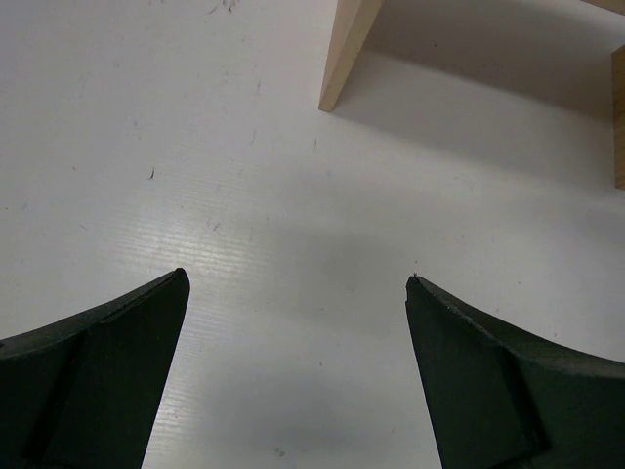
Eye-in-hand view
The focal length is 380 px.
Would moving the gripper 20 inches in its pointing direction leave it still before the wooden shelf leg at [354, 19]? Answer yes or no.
No.
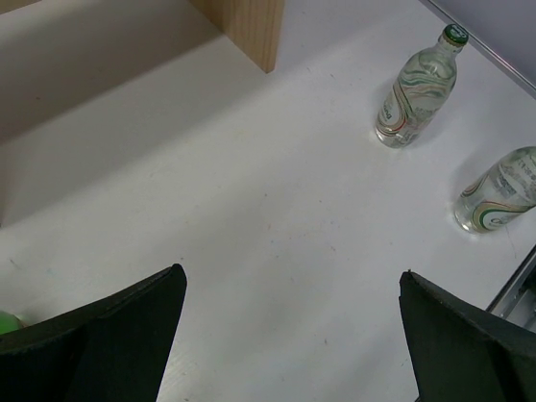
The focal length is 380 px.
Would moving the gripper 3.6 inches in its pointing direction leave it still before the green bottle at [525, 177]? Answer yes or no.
Yes.
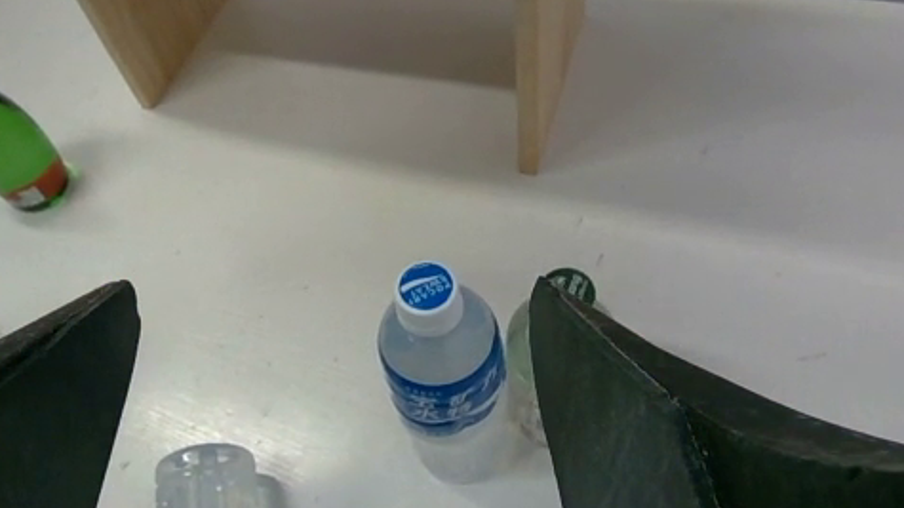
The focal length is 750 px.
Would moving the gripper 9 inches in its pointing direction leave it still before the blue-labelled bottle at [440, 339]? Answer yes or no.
No.
